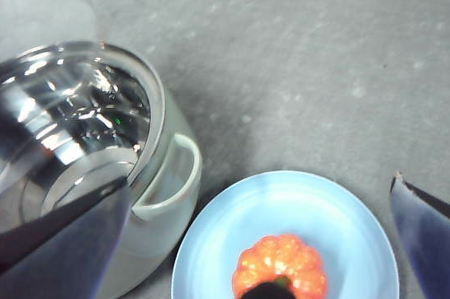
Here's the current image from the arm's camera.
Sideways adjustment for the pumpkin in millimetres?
15mm right
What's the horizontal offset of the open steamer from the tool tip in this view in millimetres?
224mm left
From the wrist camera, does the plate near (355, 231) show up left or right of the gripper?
right
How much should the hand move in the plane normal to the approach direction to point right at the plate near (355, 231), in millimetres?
91mm right, then 163mm down
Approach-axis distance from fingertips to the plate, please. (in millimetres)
180mm
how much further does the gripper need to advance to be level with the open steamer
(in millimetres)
280mm
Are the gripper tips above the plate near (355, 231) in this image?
yes
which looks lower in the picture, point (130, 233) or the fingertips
point (130, 233)
